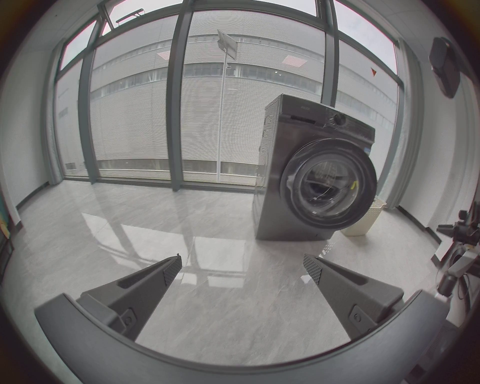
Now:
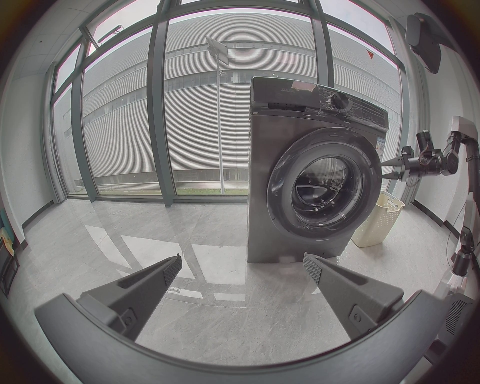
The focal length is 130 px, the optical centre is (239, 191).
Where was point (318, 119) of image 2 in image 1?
[323, 131]
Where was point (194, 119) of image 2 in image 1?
[209, 112]
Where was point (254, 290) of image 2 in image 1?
[261, 261]
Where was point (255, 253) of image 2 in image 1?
[263, 230]
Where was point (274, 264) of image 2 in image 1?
[276, 242]
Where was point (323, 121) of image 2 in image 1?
[327, 132]
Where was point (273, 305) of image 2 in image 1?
[277, 273]
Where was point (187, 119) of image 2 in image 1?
[202, 111]
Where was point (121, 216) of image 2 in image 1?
[127, 198]
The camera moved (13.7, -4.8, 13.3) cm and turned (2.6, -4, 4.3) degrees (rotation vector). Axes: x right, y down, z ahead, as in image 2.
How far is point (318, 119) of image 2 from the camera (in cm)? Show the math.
Match in image 1: (323, 131)
Lens distortion: too large to triangulate
Depth ~ 34.1 cm
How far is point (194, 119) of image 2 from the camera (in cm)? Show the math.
Match in image 1: (209, 112)
Lens distortion: too large to triangulate
Depth ~ 102.7 cm
